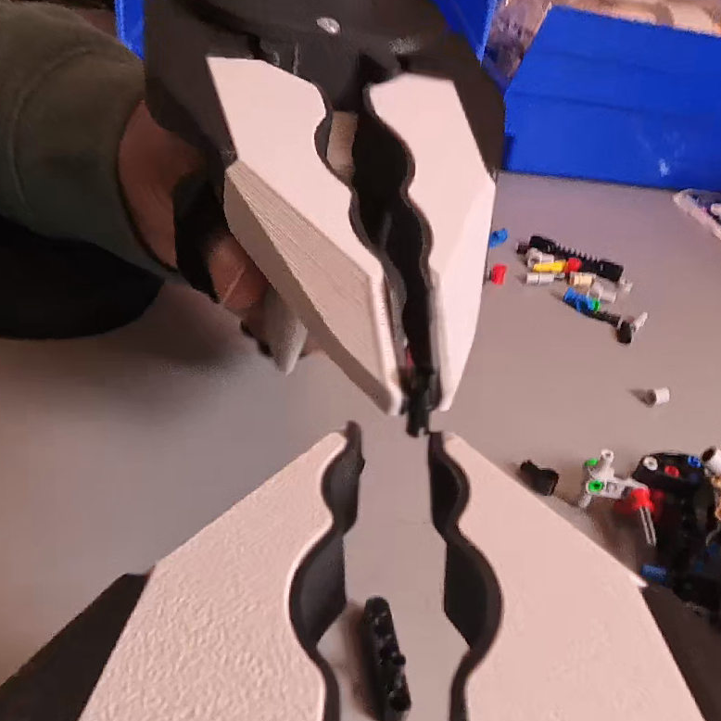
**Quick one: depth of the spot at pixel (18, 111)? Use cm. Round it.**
31

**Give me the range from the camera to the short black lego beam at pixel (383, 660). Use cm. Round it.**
19

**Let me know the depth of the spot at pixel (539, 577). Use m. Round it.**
0.09

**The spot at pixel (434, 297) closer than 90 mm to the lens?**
no

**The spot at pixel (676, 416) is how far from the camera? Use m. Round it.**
0.33

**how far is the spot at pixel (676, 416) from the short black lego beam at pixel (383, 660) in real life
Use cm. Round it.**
20

